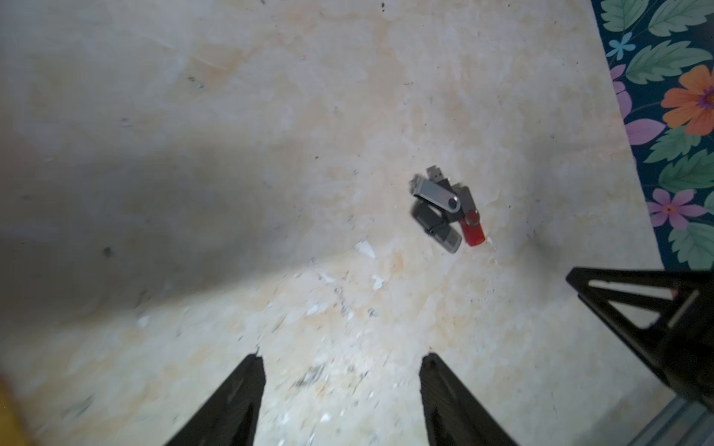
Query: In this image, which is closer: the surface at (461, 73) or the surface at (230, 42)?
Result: The surface at (230, 42) is in front.
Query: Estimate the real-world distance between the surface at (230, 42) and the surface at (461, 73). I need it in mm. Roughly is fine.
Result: Close to 231 millimetres.
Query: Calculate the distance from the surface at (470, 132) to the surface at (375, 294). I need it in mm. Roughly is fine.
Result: ~190 millimetres
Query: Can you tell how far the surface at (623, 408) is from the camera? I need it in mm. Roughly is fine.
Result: I'd estimate 295 millimetres.
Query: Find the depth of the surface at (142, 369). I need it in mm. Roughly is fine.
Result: 156 millimetres, roughly.
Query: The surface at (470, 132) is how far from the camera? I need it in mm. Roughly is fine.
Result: Around 267 millimetres.
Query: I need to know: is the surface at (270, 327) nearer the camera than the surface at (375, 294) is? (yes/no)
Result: Yes
